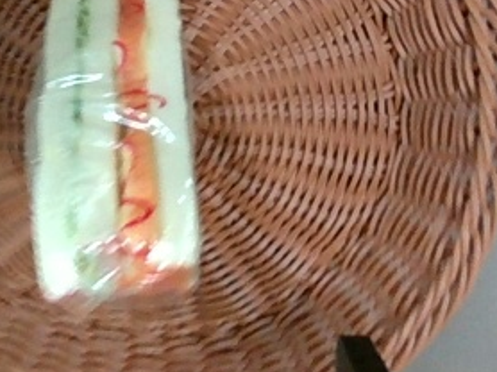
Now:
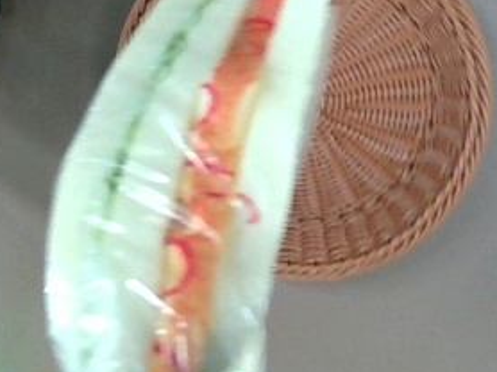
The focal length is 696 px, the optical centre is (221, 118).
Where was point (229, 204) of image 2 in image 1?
moved
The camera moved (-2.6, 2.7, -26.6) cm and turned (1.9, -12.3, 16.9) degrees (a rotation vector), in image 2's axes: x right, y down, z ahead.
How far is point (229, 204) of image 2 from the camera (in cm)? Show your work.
Match in image 1: it moved, so can't triangulate
Depth ≈ 14.4 cm
